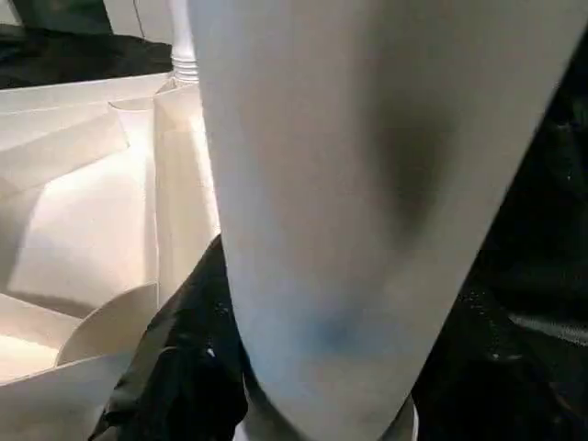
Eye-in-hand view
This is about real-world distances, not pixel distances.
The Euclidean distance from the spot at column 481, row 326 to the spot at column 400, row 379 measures two centimetres.
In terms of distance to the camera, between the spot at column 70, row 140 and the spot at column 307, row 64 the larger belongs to the spot at column 70, row 140.
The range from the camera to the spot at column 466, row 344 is seven centimetres.
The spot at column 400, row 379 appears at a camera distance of seven centimetres.
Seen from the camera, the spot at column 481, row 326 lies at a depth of seven centimetres.
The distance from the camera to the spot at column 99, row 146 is twenty-eight centimetres.
